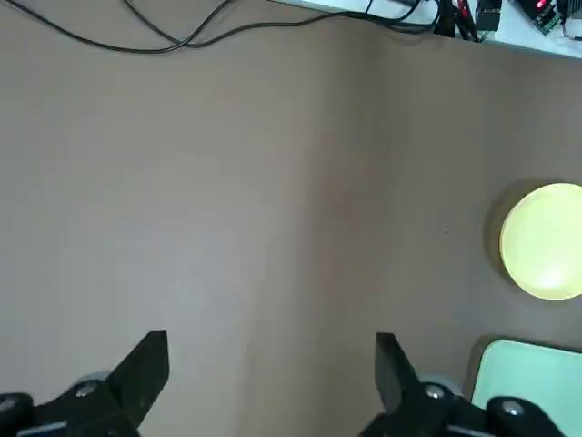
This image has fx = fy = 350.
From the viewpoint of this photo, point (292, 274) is 558 millimeters away.
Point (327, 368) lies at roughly 569 millimeters from the camera.
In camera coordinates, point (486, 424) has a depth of 91 millimeters.
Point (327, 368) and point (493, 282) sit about 304 millimeters from each other.
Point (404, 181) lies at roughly 557 millimeters from the camera.
